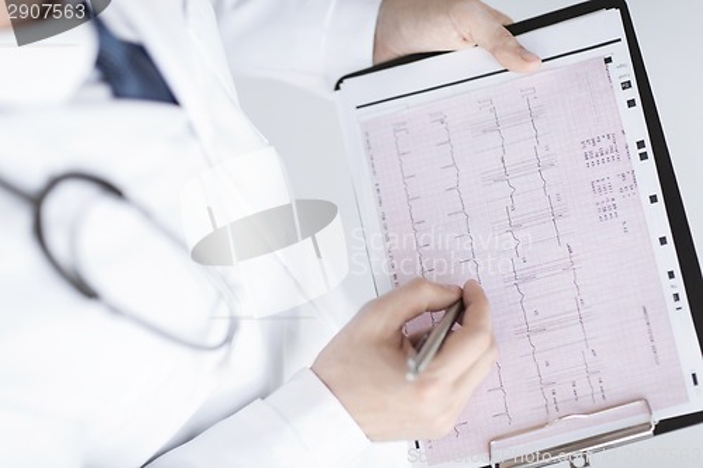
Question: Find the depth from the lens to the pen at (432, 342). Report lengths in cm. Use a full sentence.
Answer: The range from the camera to the pen at (432, 342) is 82.9 centimetres.

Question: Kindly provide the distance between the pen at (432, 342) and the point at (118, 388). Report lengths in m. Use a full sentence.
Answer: Going straight from the pen at (432, 342) to the point at (118, 388) covers 0.239 metres.

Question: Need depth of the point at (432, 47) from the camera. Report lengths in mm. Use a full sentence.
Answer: From the viewpoint of this photo, the point at (432, 47) is 987 millimetres away.

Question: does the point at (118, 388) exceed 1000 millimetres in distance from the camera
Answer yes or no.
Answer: no

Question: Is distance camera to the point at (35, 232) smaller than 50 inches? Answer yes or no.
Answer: yes

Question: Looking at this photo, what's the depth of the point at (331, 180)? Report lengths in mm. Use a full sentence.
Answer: The point at (331, 180) appears at a camera distance of 1117 millimetres.

